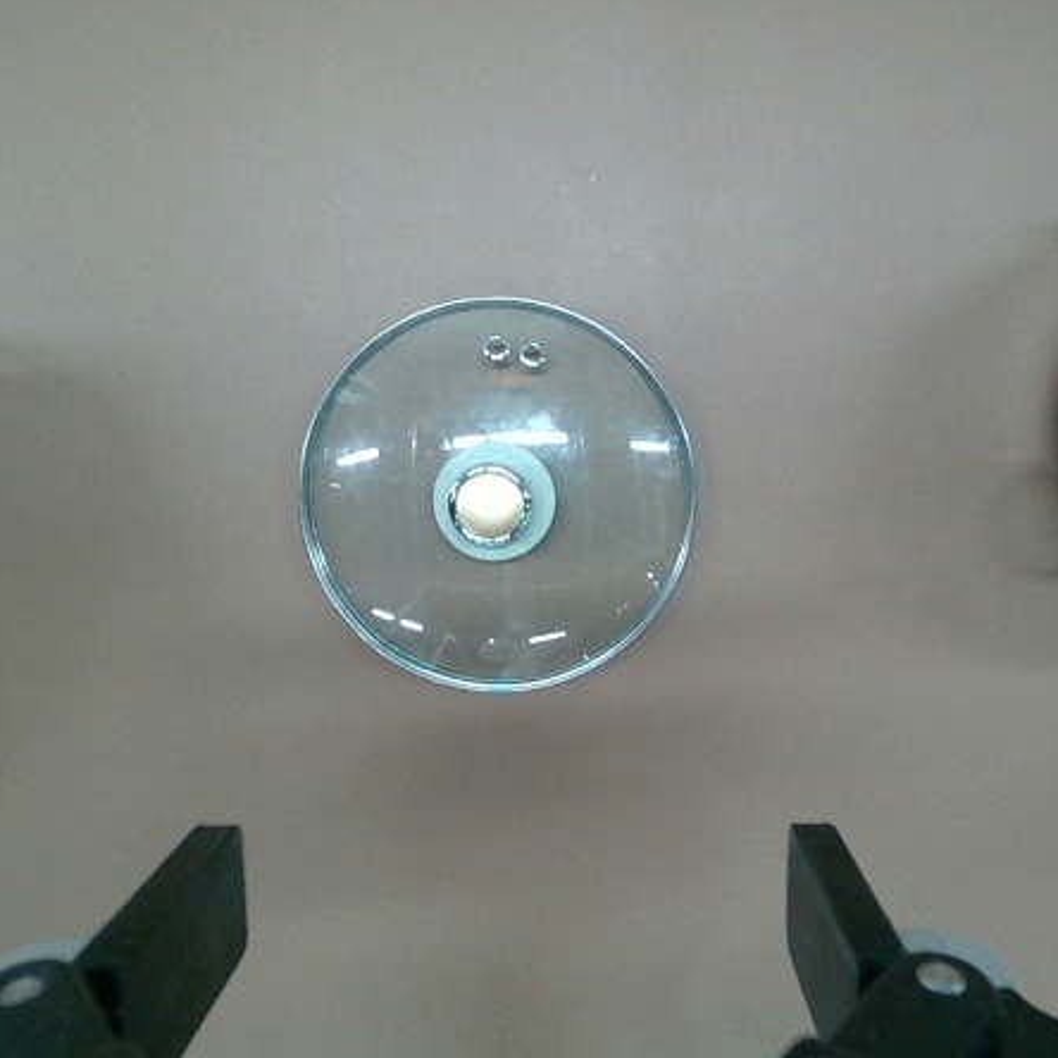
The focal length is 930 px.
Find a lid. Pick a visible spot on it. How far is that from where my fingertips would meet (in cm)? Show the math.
Where the fingertips would meet: at (518, 845), depth: about 16.4 cm
Lid: at (499, 475), depth: about 50.6 cm
Forward = object depth - fingertip depth = 50.6 - 16.4 = 34.2 cm
Right of the fingertips: about -3.2 cm
Down from the fingertips: about -7.4 cm
Straight-line distance = sqrt(forward^2 + right^2 + down^2) = sqrt(34.2^2 + (-3.2)^2 + (-7.4)^2) = 35.1 cm
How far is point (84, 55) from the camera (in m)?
0.532
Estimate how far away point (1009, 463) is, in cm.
56.5
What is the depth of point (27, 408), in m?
0.552
